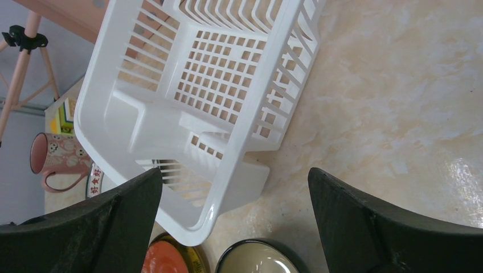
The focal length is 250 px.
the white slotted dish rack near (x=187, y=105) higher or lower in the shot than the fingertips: Higher.
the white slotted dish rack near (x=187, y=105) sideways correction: Left by 9.3 cm.
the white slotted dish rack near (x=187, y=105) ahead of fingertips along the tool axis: 25.0 cm.
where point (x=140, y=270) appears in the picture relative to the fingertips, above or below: Below.
